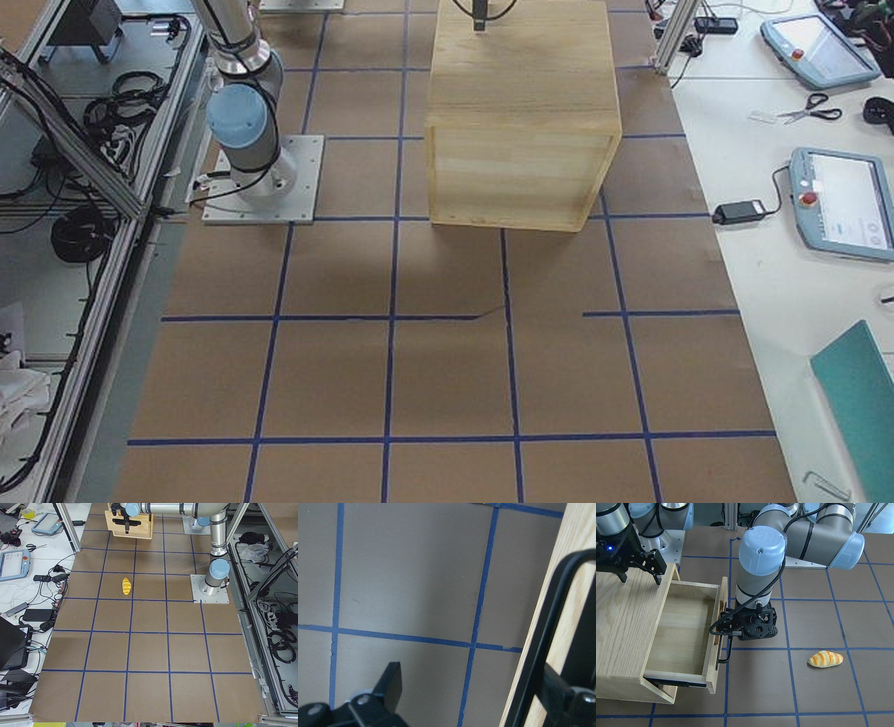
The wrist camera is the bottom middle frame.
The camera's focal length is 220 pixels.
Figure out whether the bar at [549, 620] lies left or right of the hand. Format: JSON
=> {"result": "right"}
